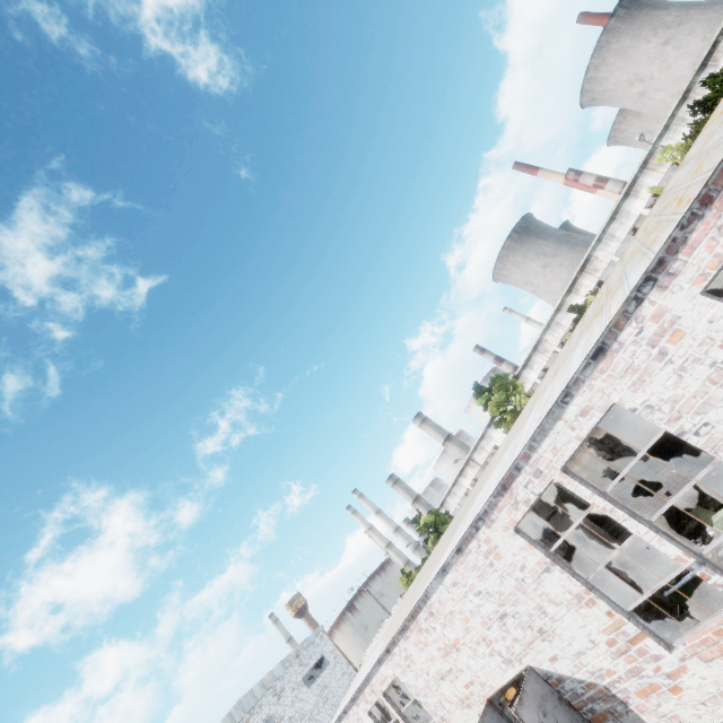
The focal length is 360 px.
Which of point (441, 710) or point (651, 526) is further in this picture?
point (441, 710)

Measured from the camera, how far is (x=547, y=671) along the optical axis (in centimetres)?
839

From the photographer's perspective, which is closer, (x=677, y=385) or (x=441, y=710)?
(x=677, y=385)

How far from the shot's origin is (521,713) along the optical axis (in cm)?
783

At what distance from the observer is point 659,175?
29.6 meters

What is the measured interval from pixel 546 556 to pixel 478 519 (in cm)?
151

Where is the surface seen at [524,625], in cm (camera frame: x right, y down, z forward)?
(382, 618, 847)

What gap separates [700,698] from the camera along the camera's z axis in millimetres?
6492

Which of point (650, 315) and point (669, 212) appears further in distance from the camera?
point (669, 212)

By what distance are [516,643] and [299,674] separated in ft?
119

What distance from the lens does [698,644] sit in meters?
6.30

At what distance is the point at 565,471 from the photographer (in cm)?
709

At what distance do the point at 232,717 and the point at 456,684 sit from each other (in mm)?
32537

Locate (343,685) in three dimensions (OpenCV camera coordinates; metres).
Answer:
(-1.70, 31.34, 35.00)

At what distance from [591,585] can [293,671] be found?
38990 millimetres

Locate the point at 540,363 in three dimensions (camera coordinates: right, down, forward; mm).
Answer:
(19348, 183, 39062)

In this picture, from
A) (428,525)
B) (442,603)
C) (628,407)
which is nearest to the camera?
(628,407)

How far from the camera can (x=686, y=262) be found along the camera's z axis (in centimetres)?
520

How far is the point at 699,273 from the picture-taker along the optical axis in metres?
5.14

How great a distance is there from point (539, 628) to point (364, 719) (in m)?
10.8

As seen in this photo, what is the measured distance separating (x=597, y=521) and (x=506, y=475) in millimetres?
15336

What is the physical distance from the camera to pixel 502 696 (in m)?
16.2

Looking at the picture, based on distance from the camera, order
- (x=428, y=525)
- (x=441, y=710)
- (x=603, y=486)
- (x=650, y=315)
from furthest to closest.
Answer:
1. (x=428, y=525)
2. (x=603, y=486)
3. (x=441, y=710)
4. (x=650, y=315)
